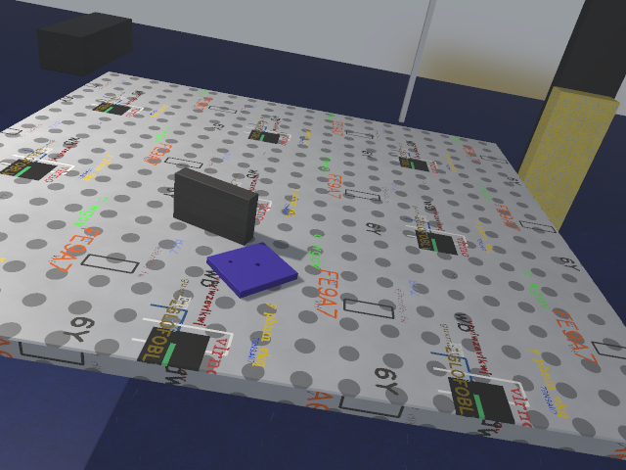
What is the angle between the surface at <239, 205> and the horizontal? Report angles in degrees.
around 90°
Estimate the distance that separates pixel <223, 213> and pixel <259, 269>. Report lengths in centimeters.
around 11.1 centimeters
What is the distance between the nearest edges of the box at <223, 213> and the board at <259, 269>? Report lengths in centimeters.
around 1.5 centimeters
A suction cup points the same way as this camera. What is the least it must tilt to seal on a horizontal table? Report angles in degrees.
around 60°
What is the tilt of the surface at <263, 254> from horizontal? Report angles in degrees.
around 0°
